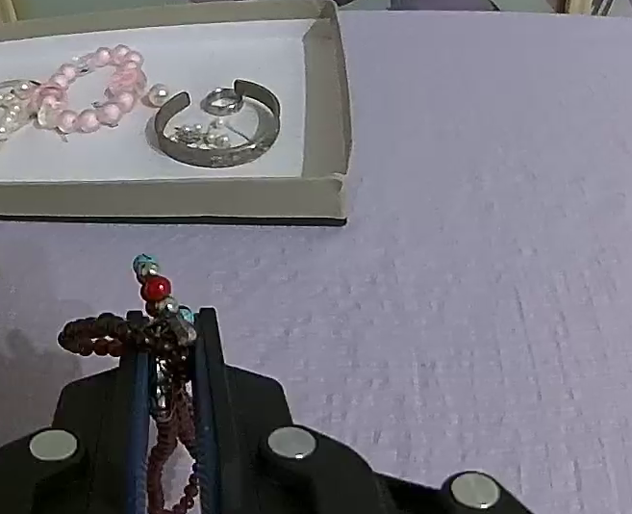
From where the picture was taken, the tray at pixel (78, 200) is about 0.254 metres away.
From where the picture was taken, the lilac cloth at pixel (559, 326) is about 0.227 metres away.
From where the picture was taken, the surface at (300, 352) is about 0.221 metres away.
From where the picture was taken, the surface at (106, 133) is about 0.315 metres away.
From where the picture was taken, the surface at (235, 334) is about 0.226 metres away.
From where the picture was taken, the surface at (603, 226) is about 0.264 metres away.
